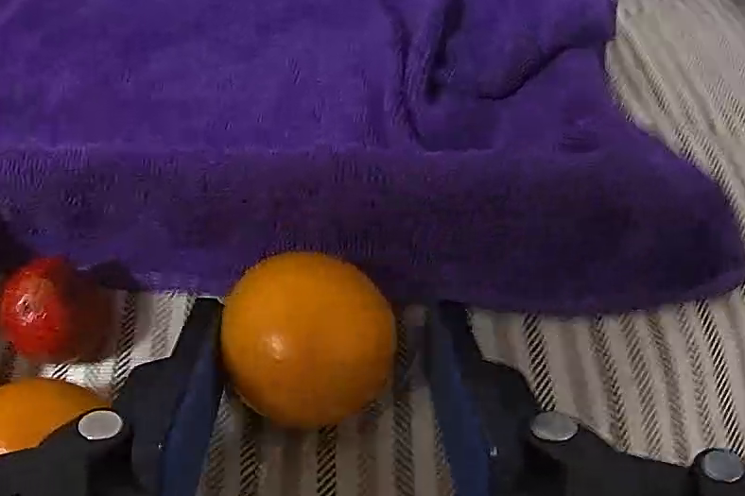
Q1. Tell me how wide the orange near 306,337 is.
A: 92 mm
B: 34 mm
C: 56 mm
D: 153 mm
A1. B

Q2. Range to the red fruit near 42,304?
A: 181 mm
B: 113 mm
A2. B

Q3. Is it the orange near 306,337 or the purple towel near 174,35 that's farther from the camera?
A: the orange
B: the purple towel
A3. B

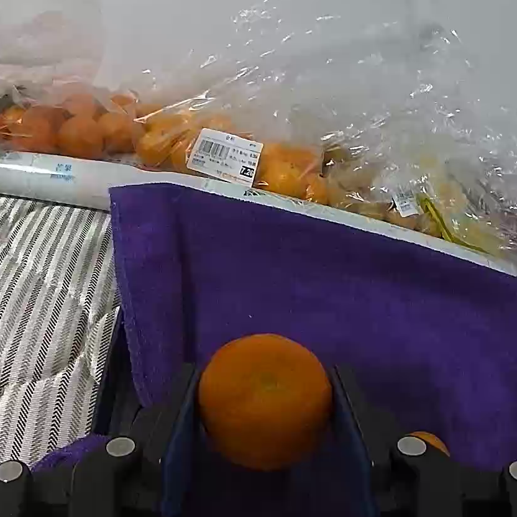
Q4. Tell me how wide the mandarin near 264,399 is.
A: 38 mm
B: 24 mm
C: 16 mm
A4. A

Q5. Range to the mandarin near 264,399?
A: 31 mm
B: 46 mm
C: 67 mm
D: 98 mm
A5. D

